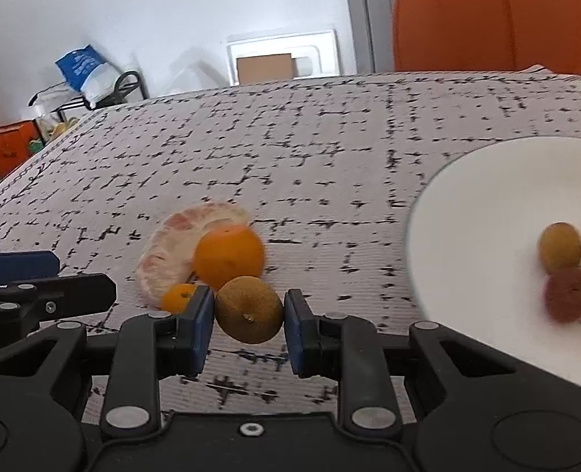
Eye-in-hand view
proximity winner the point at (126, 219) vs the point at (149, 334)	the point at (149, 334)
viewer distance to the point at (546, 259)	0.19 m
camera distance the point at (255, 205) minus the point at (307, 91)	-0.16 m
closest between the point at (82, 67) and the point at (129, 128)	the point at (129, 128)
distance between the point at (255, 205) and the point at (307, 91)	0.22 m
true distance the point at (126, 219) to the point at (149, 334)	0.23 m
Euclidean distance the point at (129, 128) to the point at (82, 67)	1.55 m
